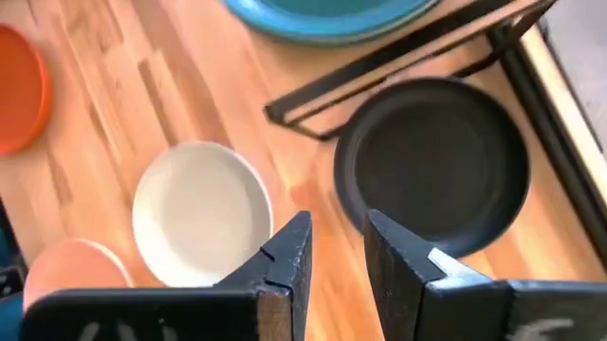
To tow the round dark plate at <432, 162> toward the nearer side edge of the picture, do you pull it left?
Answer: No
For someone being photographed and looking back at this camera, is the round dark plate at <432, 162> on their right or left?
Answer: Left
